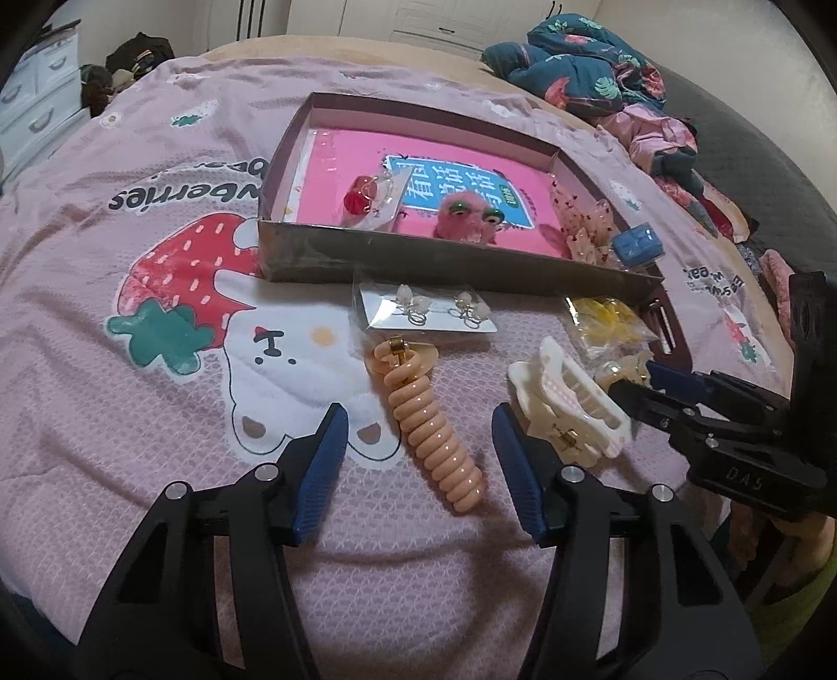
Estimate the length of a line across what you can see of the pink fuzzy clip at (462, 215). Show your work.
Real size: about 4.1 cm
Edge pixels: (437, 211), (501, 222)
Size in the image = sqrt((501 - 437)^2 + (222 - 211)^2) = 65 px
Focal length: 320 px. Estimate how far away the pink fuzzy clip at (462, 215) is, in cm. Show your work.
Depth = focal length * real size / size in the image = 320 * 4.1 / 65 = 20.2 cm
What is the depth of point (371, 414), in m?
0.128
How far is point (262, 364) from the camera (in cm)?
12.4
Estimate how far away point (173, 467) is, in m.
0.087
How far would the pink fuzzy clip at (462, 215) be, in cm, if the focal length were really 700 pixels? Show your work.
Depth = focal length * real size / size in the image = 700 * 4.1 / 65 = 44.2 cm
